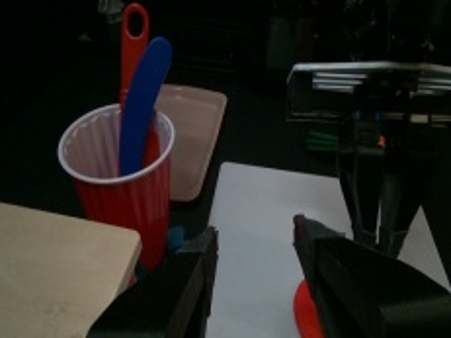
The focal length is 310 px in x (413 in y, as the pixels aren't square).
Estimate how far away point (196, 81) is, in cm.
55.9
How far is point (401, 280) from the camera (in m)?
0.083
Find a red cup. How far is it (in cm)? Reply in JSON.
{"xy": [86, 151], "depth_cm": 28.2}
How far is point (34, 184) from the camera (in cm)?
37.8
